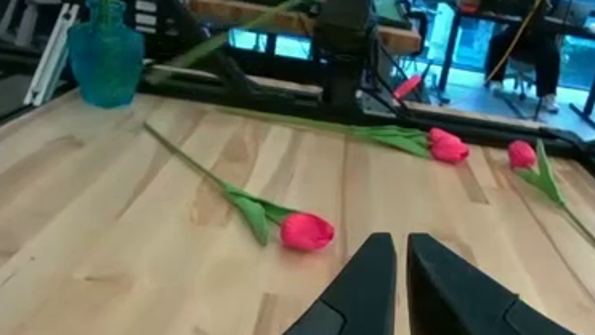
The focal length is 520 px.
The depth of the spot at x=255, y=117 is 74 centimeters.
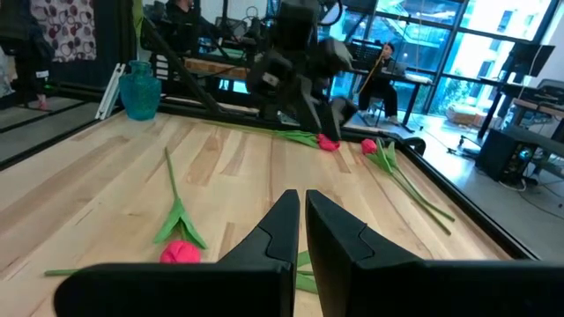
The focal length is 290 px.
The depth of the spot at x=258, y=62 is 36 centimeters.
